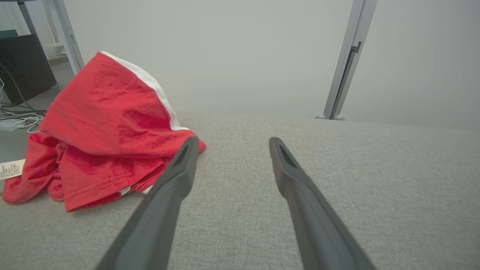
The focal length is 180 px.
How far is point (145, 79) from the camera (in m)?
0.23
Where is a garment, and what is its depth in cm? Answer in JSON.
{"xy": [101, 128], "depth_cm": 19.1}
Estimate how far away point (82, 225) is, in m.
0.19
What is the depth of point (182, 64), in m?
0.66
